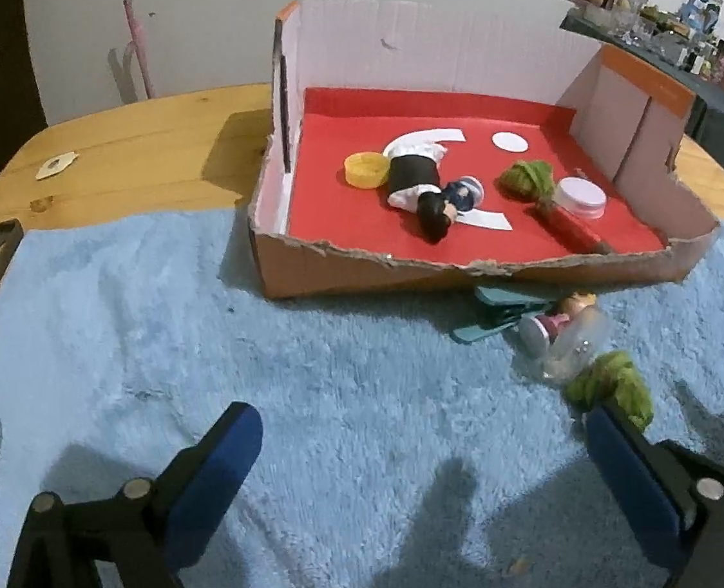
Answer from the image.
Could you tell me how far apart the point at (228,276) and the point at (112,140) really are, in meters? Round it. Leave out the unit.
0.27

Could you tell me how far apart the point at (707,18) and the point at (163,173) really are, in meters? Round it. Leave out the unit.
1.64

Could you tell me how far apart the point at (412,200) and the point at (414,348) really are, in meters? Round it. Leave out the unit.
0.09

Estimate depth: the point at (414,348). In meters, please. Round it. Leave out the unit.
0.18

What's the distance to the point at (163,173) from the camera position, in meters? Round it. Leave out the unit.
0.28

which of the point at (363,276) and the point at (707,18) does the camera see from farther away
point at (707,18)

Find the depth of the point at (112,140). In meters, please. Round it. Leave out the unit.
0.32

